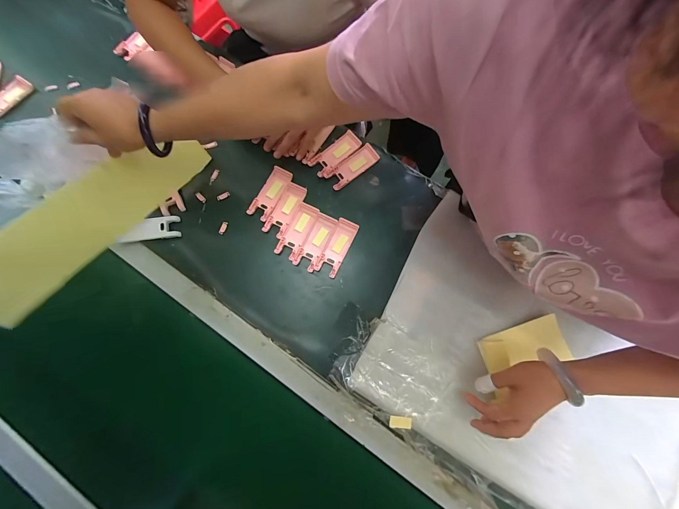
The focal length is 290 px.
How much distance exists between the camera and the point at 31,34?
1.946 ft

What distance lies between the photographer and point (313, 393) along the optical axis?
1.498ft

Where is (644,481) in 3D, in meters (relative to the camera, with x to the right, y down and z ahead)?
(0.459, 0.342, 0.430)

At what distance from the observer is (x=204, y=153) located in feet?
1.757

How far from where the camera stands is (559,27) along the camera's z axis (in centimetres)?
14.7

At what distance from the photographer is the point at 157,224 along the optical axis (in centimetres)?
50.9

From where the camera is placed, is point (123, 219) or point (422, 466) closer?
point (422, 466)

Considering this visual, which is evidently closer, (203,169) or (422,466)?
(422,466)

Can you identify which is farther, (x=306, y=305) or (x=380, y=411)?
(x=306, y=305)

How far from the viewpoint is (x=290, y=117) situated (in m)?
0.322

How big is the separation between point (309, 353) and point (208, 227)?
0.957ft

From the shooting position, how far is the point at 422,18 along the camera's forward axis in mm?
188

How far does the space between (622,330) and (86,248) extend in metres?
0.733

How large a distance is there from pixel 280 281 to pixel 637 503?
634 mm

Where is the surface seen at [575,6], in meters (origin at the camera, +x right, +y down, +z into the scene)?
(0.115, -0.121, 0.139)

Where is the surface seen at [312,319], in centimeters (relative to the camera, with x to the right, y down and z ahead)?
(-4.6, 11.2, 49.2)

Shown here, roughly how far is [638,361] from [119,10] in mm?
1101

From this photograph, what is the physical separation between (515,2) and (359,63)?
11.4cm

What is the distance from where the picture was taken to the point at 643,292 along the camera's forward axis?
0.229 meters

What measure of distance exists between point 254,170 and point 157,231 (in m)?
0.203

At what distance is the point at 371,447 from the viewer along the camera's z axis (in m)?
0.442
